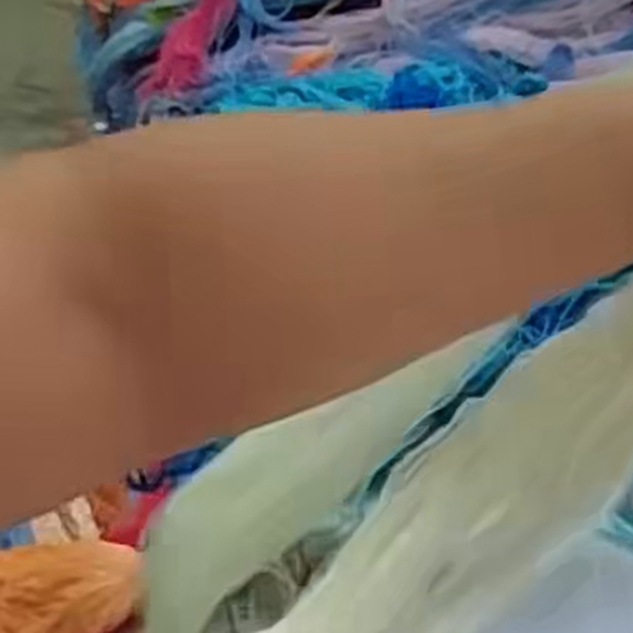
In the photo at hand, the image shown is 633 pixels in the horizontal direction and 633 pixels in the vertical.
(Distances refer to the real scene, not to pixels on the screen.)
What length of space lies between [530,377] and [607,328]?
0.037 m

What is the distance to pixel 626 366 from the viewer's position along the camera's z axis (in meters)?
0.440

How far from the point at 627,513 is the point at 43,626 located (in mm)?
703

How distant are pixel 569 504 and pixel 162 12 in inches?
21.84

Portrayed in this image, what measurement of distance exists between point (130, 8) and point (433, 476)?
55.8 cm

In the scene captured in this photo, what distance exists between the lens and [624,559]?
1.559ft

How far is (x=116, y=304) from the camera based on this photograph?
31.0cm

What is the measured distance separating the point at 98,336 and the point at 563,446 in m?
0.214

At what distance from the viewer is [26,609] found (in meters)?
1.043

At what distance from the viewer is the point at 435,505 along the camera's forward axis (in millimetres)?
453

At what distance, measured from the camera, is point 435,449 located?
18.09 inches

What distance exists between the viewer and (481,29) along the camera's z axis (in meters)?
0.813

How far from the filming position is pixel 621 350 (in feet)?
1.450

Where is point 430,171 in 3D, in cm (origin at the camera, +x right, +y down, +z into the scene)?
(3.5, -4.5, 34.2)

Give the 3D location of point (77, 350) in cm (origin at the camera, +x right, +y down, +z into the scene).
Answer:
(-6.5, 0.9, 30.8)

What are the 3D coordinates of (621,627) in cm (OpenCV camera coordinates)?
(12.5, 12.7, 45.2)

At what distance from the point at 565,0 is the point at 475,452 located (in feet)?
1.536

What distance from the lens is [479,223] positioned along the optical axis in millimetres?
351
